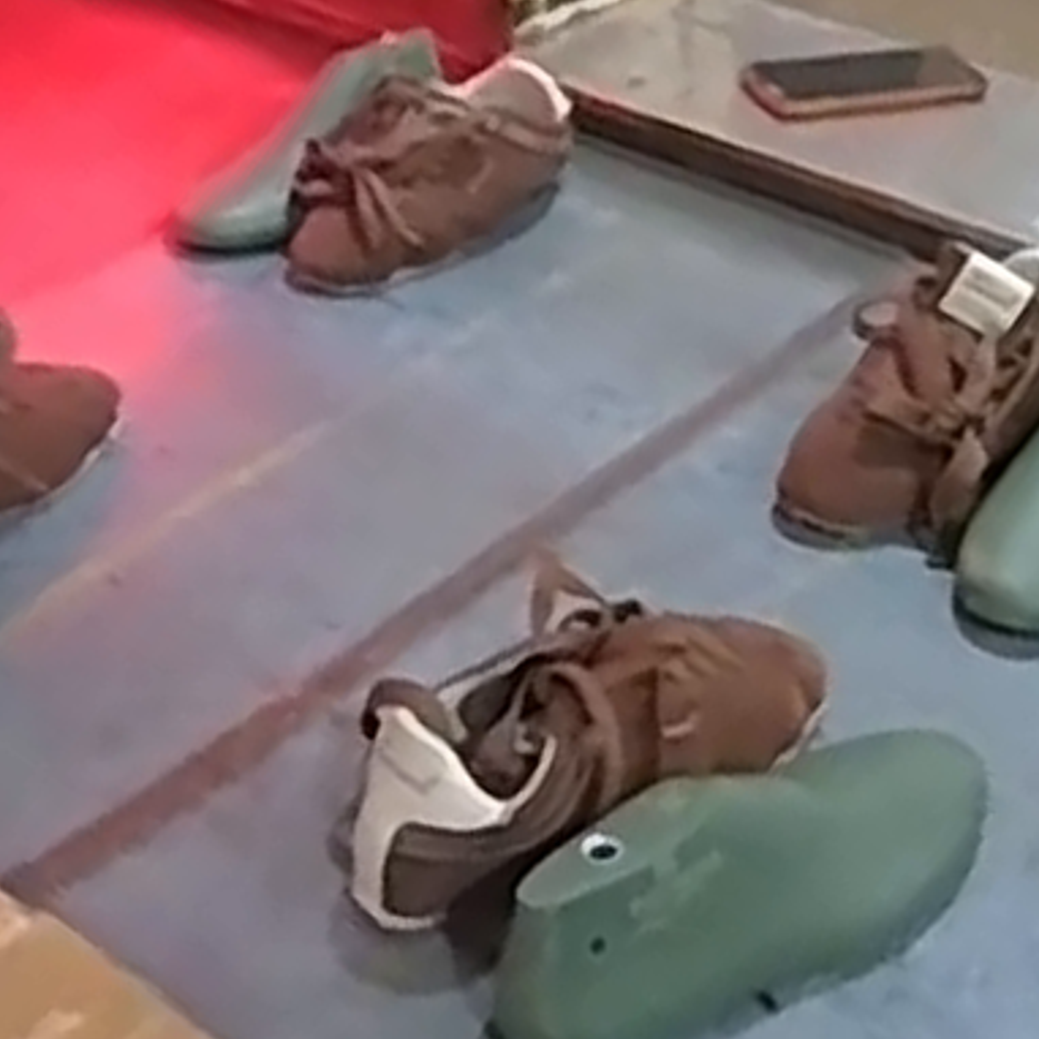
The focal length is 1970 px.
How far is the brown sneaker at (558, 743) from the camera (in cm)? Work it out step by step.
Edge pixels: (349, 882), (822, 658)
Physical span parallel to the image plane: about 22.1 cm
Apparent span = sqrt((822 - 349)^2 + (882 - 658)^2) = 523 px
Depth = focal length * physical span / apparent span = 1970 * 22.1 / 523 = 83.2 cm
